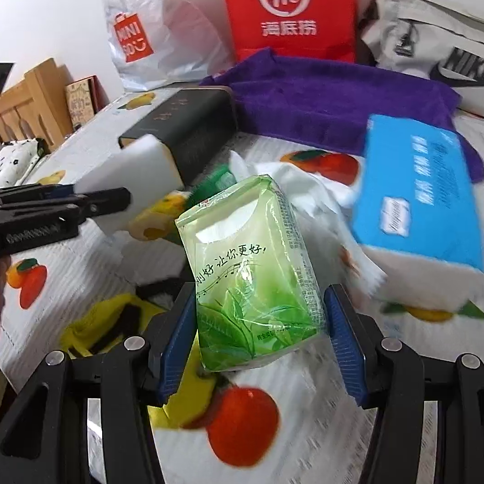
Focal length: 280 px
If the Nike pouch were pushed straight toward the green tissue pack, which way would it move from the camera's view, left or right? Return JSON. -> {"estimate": "left"}
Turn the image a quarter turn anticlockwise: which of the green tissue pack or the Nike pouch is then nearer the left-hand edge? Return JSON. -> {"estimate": "the Nike pouch"}
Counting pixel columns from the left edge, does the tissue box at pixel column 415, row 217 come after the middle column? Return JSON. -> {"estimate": "yes"}
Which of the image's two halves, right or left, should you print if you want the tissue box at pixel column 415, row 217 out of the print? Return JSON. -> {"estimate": "left"}
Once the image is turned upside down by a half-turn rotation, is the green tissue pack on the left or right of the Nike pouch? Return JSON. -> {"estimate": "right"}
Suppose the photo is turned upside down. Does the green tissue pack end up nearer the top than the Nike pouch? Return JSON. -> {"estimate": "yes"}
